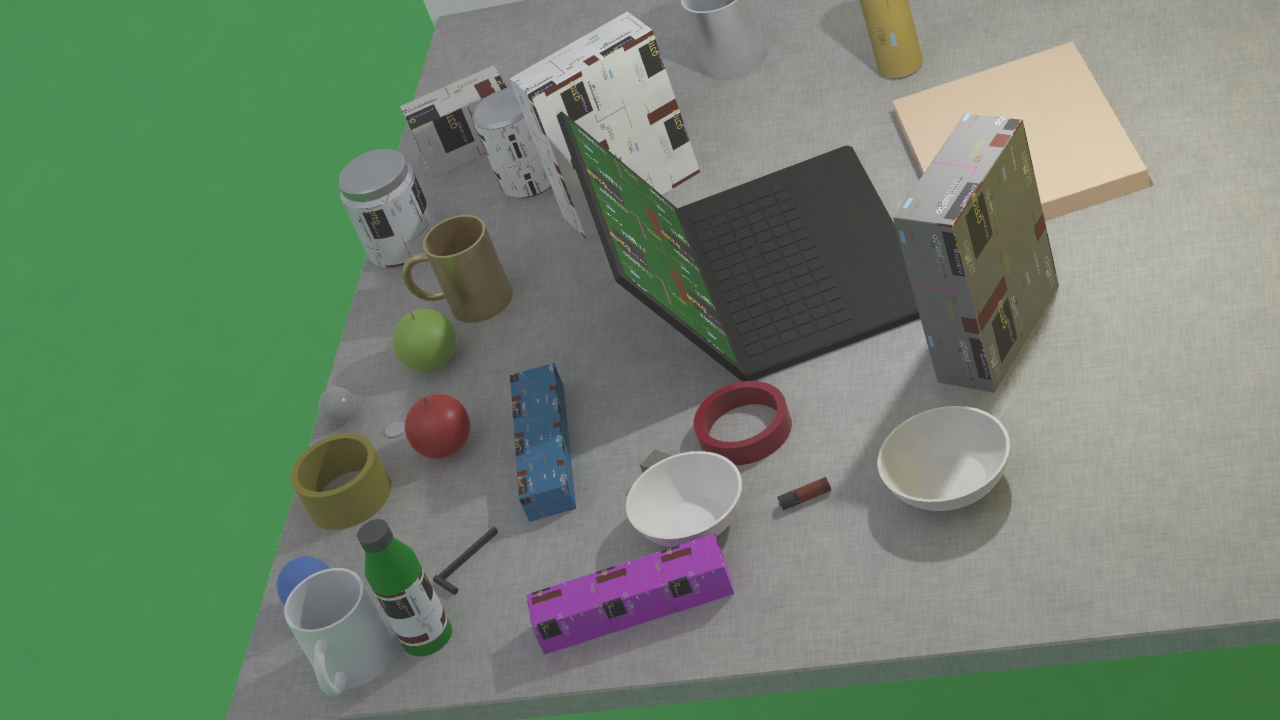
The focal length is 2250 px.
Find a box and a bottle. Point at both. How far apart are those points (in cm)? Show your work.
Box: pixel (609, 108), depth: about 245.8 cm
Bottle: pixel (403, 590), depth: about 206.1 cm
Gap across the image: about 51.9 cm
Depth gap = 245.8 - 206.1 = 39.7 cm
Total distance = sqrt(gap across the image^2 + depth gap^2) = sqrt(51.9^2 + 39.7^2) = 65.3 cm
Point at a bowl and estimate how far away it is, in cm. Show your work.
Position in the image: (685, 498)
Opposite edges: (627, 513), (741, 483)
Size in pixels = sqrt((741 - 627)^2 + (513 - 483)^2) = 118 px
Physical size: about 11.1 cm
Distance from the camera = focal length * physical size / size in pixels = 2250 * 11.1 / 118 = 211.7 cm
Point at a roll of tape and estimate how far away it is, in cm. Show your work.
Position in the image: (349, 496)
Opposite edges: (301, 501), (381, 461)
Size in pixels = sqrt((381 - 301)^2 + (501 - 461)^2) = 89 px
Physical size: about 9.0 cm
Distance from the camera = focal length * physical size / size in pixels = 2250 * 9.0 / 89 = 227.5 cm
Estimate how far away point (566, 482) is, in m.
2.192
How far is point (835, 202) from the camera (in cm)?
243.0
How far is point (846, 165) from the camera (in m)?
2.473
